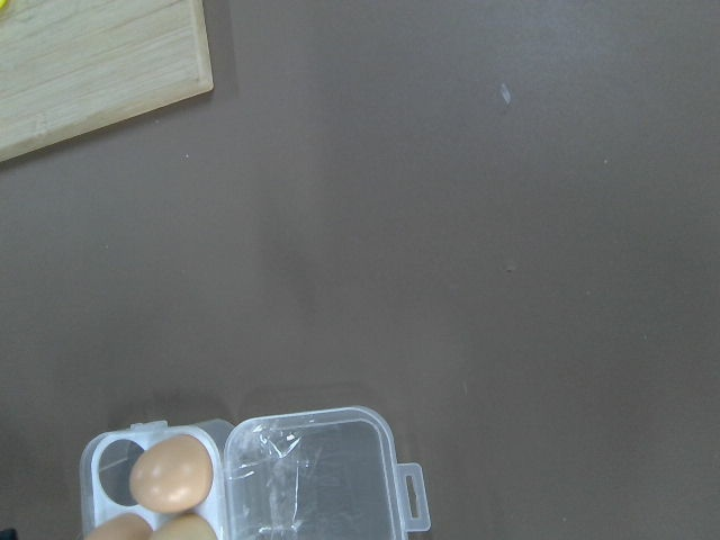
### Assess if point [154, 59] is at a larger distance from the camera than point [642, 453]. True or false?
true

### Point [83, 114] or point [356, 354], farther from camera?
point [83, 114]

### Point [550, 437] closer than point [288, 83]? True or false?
true

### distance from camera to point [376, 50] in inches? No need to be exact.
approx. 13 in

